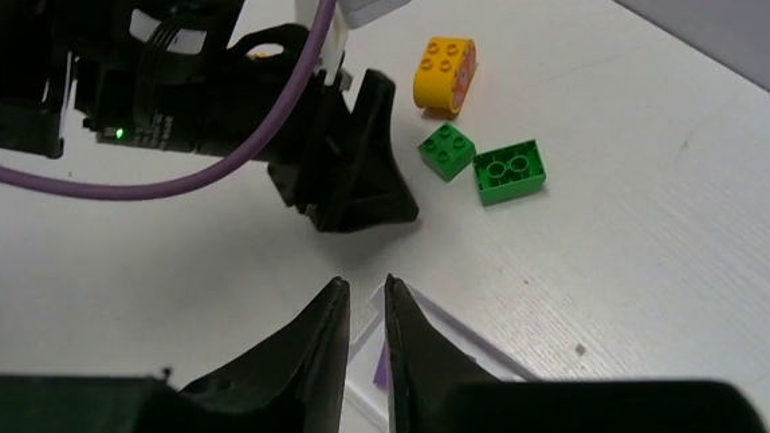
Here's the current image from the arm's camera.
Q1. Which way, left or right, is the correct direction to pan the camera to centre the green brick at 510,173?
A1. right

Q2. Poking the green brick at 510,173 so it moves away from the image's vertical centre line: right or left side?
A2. left

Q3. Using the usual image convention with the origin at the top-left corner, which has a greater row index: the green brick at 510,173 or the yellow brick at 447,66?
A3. the green brick

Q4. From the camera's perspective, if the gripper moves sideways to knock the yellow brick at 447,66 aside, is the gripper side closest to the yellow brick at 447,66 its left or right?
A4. right

